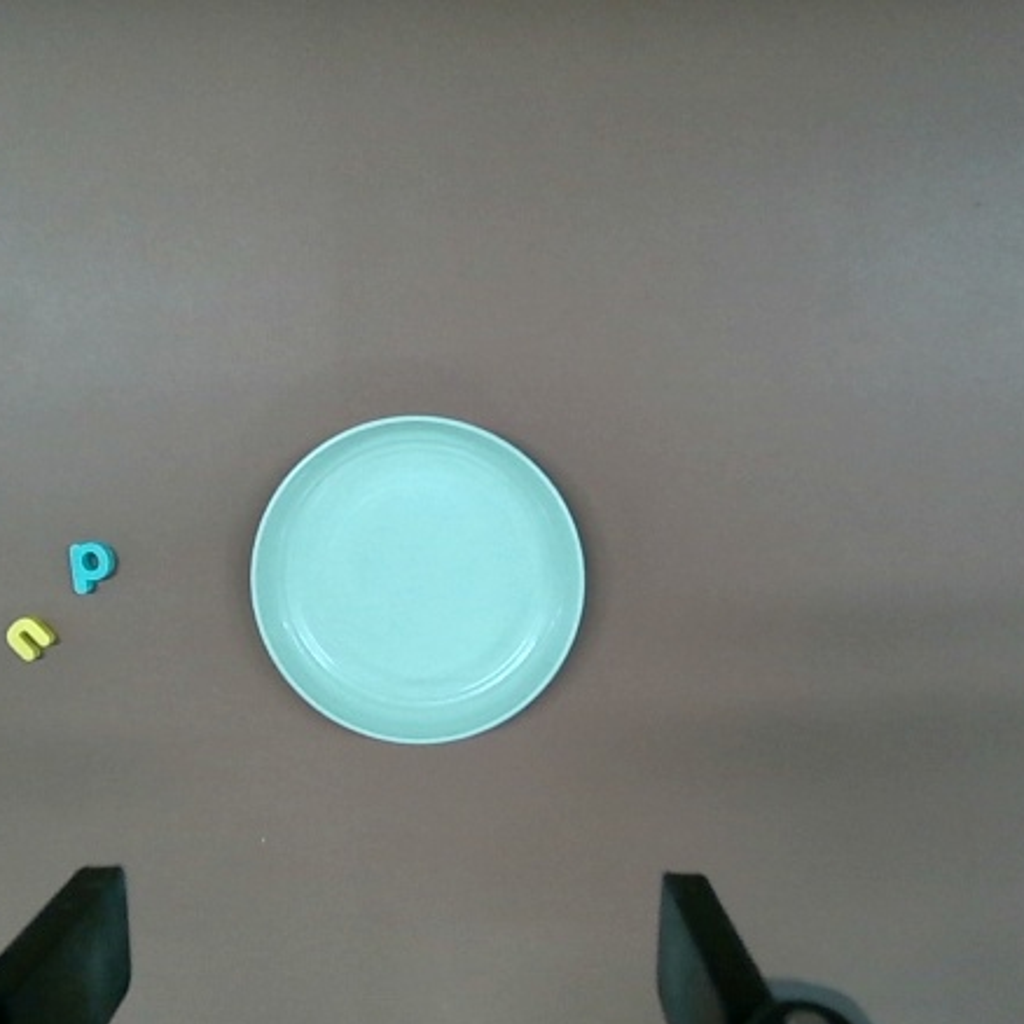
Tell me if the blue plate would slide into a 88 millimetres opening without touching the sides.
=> no
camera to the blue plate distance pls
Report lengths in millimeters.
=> 556
